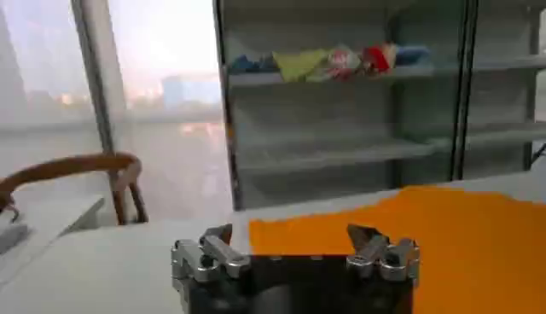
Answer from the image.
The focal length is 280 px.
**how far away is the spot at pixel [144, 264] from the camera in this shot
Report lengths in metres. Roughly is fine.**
Maybe 0.4 m.

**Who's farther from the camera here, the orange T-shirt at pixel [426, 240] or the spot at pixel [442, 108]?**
The spot at pixel [442, 108] lies farther out.

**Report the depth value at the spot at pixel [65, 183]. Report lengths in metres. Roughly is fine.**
Looks like 1.6 m.

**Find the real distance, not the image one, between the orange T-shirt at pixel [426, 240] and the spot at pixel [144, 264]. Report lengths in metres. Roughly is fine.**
About 0.4 m, straight-line.

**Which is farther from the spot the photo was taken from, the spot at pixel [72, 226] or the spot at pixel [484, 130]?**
The spot at pixel [484, 130] is further.

